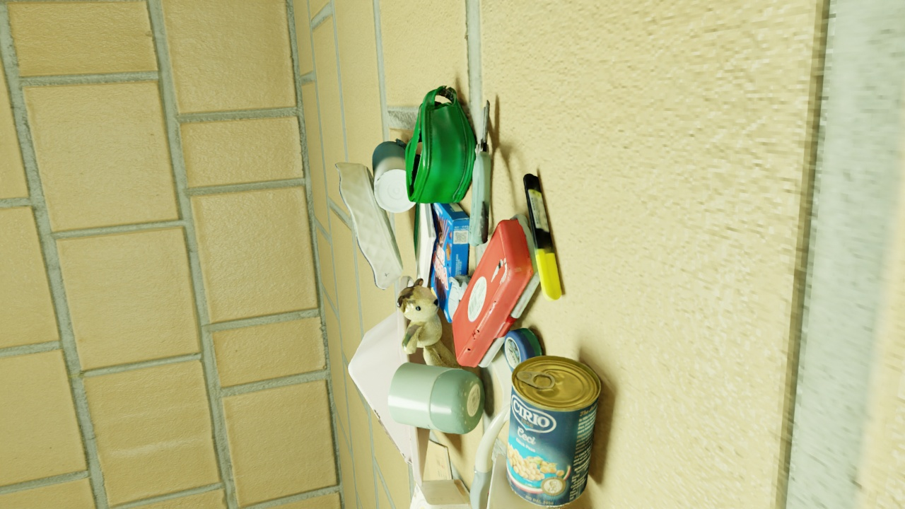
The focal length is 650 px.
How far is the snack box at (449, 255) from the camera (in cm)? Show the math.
Edges: (451, 203), (448, 322)
Physical span across the line of sight ≈ 16.2 cm
Span in pixels = √((451 − 448)² + (322 − 203)²) = 119 px
Depth = focal length × physical span / span in pixels = 650 × 16.2 / 119 = 88.5 cm
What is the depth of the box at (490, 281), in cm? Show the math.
Edges: (528, 223), (459, 364)
Physical span across the line of sight ≈ 17.0 cm
Span in pixels = √((528 − 459)² + (364 − 223)²) = 157 px
Depth = focal length × physical span / span in pixels = 650 × 17.0 / 157 = 70.4 cm
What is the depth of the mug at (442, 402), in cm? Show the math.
Edges: (387, 398), (484, 398)
Physical span across the line of sight ≈ 12.8 cm
Span in pixels = 484 − 387 = 97 px
Depth = focal length × physical span / span in pixels = 650 × 12.8 / 97 = 85.8 cm
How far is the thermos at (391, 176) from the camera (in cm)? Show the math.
Edges: (385, 141), (396, 213)
Physical span across the line of sight ≈ 11.2 cm
Span in pixels = √((396 − 385)² + (213 − 141)²) = 73 px
Depth = focal length × physical span / span in pixels = 650 × 11.2 / 73 = 99.7 cm
